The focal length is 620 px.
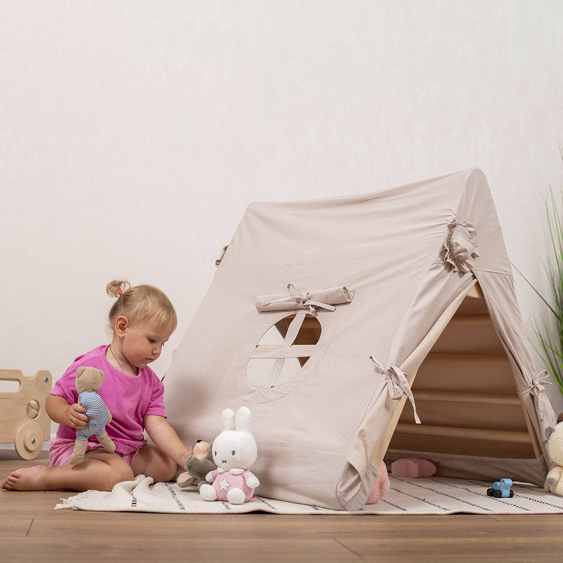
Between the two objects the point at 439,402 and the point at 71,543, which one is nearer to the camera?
the point at 71,543

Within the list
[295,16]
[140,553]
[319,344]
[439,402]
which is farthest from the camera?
[295,16]

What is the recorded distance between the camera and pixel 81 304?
2.33m

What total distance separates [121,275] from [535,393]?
1.55 metres

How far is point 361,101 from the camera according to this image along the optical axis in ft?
9.12

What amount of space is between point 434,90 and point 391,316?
189 centimetres

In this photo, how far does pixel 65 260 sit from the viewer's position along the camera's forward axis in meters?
2.34

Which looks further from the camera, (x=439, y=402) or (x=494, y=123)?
(x=494, y=123)

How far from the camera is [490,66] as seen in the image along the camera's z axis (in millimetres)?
2975

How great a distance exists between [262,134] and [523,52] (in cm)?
141

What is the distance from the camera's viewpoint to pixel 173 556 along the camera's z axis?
80cm

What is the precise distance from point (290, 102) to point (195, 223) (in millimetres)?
683

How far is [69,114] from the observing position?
2412 millimetres

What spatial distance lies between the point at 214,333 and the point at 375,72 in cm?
169

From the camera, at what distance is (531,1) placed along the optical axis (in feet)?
10.1

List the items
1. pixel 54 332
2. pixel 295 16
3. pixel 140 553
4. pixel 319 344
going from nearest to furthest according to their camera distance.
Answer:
pixel 140 553
pixel 319 344
pixel 54 332
pixel 295 16

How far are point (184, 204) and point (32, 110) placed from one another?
26.4 inches

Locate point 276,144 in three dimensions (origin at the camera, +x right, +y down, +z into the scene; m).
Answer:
(-0.02, -0.58, 2.64)

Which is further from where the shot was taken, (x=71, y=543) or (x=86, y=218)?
(x=86, y=218)

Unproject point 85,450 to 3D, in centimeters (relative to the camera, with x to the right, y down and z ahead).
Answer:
(-40, 35, 128)

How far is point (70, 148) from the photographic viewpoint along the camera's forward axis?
2400 millimetres

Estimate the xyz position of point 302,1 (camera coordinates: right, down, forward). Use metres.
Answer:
(0.09, -1.23, 2.73)

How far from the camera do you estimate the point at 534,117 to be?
3.02 m
